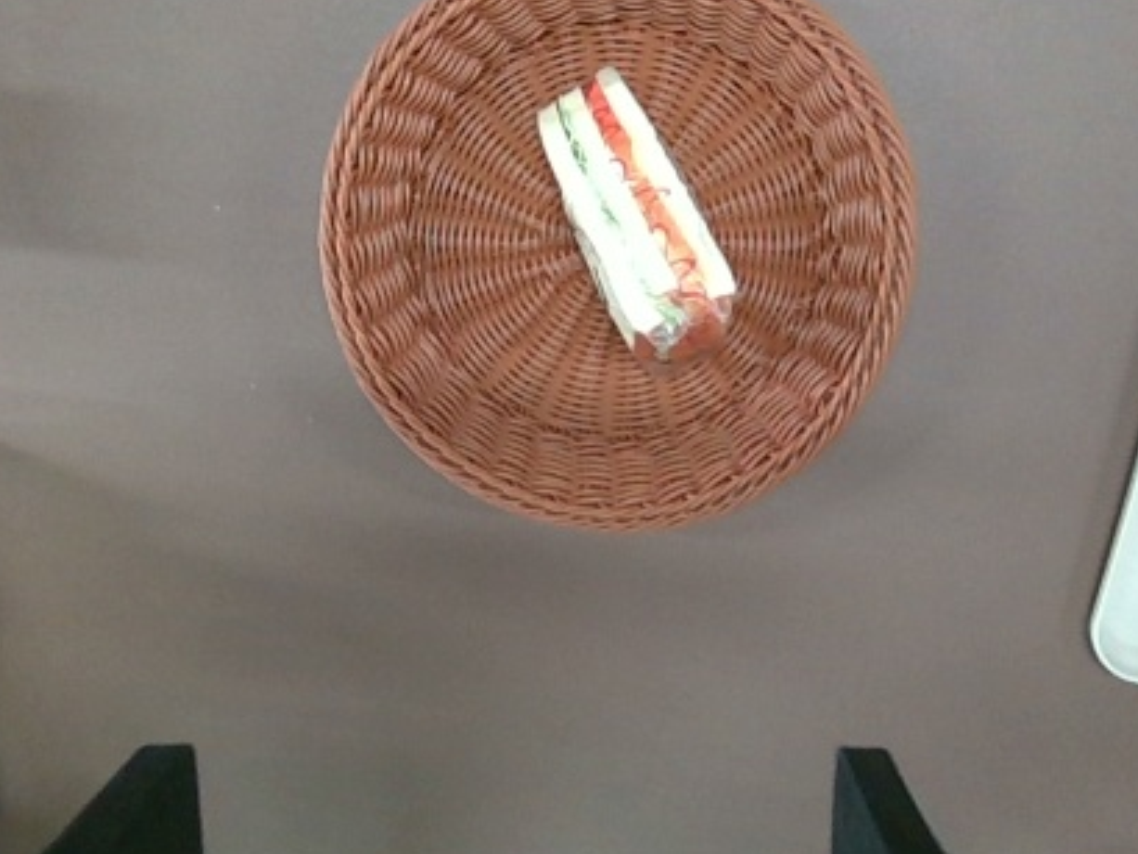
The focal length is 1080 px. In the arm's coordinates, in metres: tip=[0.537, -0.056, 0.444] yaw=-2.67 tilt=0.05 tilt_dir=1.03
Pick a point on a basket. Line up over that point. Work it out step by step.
Basket: at (482, 346)
Going straight down, the gripper lands at: (610, 362)
Error right in the picture ~ -0.069 m
Error up in the picture ~ 0.009 m
Picture right, in the arm's axes = (cos(yaw), sin(yaw)) = (cos(-2.67), sin(-2.67)) = (-0.891, -0.454)
Picture up, in the arm's axes = (-sin(yaw), cos(yaw)) = (0.454, -0.891)
Move = error right * picture right + error up * picture up = -0.069 * (-0.891, -0.454) + 0.009 * (0.454, -0.891) = (0.066, 0.023) m
New position = tip + move = (0.537, -0.056) + (0.066, 0.023) = (0.603, -0.033) m
Distance to move = sqrt(0.066**2 + 0.023**2) = 0.070 m
Lined up before the move (within 0.02 m)? 0.070 >= 0.02, so no
